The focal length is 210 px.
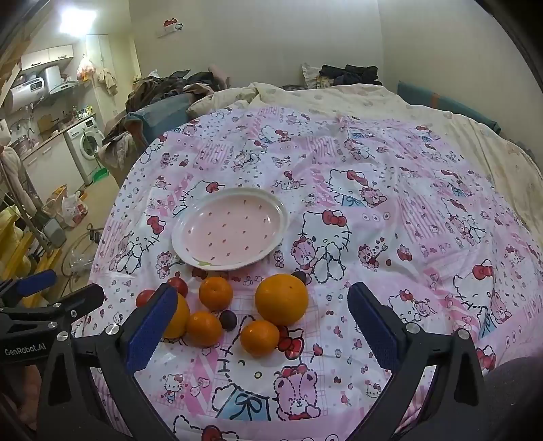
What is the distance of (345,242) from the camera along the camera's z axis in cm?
30.0

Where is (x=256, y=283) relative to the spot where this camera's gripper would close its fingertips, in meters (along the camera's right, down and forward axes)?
(-0.011, 0.043, 0.151)

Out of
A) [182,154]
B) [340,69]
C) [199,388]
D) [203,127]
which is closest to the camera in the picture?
[199,388]

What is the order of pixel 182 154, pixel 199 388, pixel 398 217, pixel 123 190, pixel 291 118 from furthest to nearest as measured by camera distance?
pixel 291 118
pixel 182 154
pixel 123 190
pixel 398 217
pixel 199 388

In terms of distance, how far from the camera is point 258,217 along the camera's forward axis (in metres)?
0.380

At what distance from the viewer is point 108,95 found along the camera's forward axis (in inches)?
75.79

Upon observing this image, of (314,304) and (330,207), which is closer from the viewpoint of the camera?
(314,304)

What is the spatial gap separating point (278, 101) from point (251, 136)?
393 millimetres

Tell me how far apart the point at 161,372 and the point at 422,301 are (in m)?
0.341

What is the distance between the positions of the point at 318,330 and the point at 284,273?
0.340 ft

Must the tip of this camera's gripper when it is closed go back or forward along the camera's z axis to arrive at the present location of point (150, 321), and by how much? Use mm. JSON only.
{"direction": "back", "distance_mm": 53}

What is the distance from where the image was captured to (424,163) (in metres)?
0.447

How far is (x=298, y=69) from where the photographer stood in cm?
128.2

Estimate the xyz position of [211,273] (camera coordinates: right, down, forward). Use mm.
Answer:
(-76, 71, 298)

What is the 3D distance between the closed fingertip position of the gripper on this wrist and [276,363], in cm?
12.2

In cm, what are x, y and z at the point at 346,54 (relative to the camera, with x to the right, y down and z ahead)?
(66.7, -137.6, 115.6)

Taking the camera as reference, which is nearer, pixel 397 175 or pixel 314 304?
pixel 314 304

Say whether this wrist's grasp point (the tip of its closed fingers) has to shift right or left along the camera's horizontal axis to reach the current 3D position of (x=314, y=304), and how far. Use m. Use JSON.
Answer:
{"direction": "right", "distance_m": 0.063}

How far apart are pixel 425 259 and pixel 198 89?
3.572ft

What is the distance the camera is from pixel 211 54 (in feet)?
3.809

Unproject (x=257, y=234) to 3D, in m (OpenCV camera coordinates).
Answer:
(-0.010, 0.015, 0.352)

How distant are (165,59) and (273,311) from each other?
73.40 inches

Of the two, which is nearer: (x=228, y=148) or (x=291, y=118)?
(x=228, y=148)

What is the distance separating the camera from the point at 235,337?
22.5 centimetres

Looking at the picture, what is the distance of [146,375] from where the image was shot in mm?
172

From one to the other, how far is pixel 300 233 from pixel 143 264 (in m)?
0.264

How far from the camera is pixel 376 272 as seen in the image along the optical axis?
268mm
